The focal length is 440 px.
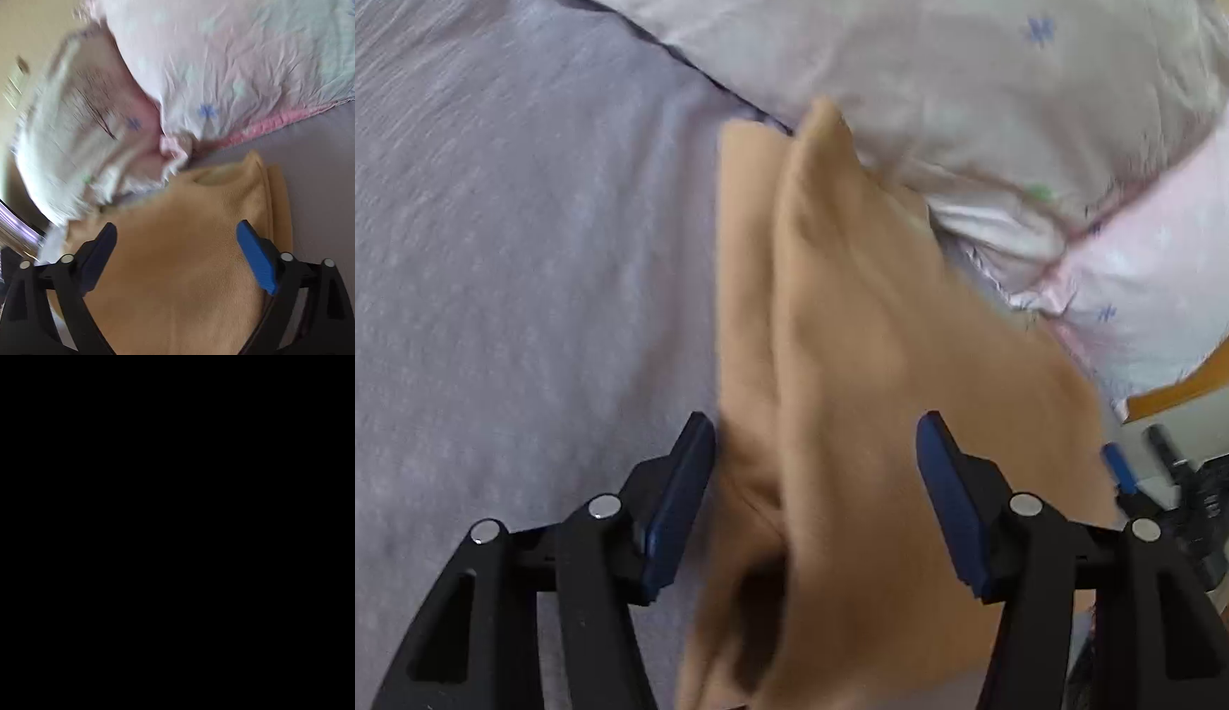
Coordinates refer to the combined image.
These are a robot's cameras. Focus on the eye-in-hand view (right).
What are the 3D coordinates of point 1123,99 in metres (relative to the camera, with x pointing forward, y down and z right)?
(0.144, -0.128, 0.170)

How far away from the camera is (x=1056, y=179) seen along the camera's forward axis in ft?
0.64

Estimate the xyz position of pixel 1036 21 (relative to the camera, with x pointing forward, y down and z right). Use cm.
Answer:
(11.0, -12.9, 9.4)

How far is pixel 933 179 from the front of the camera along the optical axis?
196 mm

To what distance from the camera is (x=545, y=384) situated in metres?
0.09

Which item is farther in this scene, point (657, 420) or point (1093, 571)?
point (657, 420)

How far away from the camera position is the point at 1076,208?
0.744 ft

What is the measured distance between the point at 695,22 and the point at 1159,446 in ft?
1.22

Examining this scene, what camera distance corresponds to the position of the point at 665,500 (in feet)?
0.26

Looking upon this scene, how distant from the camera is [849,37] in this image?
12.4 cm

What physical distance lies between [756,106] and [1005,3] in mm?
111

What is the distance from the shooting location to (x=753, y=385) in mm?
122

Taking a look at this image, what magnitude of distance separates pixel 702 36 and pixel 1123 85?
201 millimetres

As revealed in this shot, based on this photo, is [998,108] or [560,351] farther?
[998,108]

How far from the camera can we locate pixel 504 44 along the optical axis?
9.3 cm

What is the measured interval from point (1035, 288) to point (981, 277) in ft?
0.29

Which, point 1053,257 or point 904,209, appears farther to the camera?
point 1053,257

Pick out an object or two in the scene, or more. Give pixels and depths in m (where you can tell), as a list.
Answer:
- small tan garment (856, 365)
- lilac bed sheet (468, 252): 0.083 m
